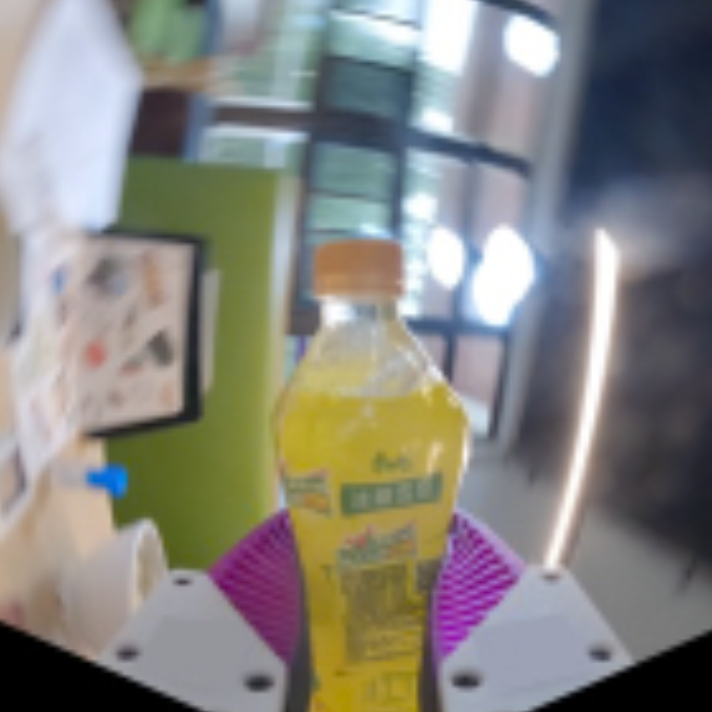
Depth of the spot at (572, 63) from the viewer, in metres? approximately 2.382 metres
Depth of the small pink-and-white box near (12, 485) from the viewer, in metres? approximately 0.250 metres
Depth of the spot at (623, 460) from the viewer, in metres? approximately 2.110 metres
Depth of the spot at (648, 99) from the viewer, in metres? approximately 1.854 metres
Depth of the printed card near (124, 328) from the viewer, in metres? approximately 0.462 metres
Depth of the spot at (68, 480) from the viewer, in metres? approximately 0.342 metres
